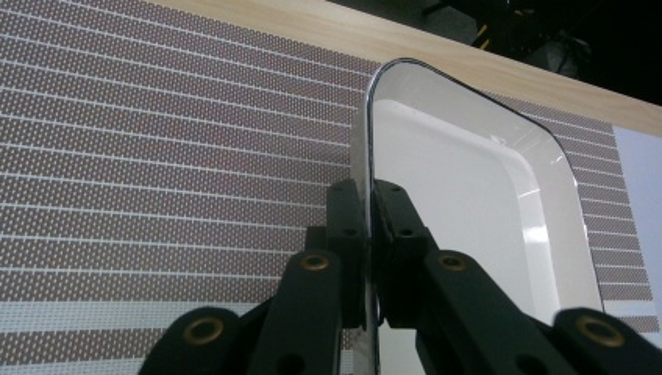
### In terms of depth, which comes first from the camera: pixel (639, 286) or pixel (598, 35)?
Should be pixel (639, 286).

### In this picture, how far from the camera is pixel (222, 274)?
The camera is 16 centimetres from pixel (222, 274).

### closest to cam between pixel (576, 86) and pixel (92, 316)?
Pixel (92, 316).

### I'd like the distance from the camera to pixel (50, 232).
About 14 centimetres from the camera.

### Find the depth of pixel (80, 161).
It's roughly 15 centimetres from the lens.

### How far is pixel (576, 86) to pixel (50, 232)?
43 centimetres

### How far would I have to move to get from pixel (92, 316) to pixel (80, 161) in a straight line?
Close to 7 centimetres.

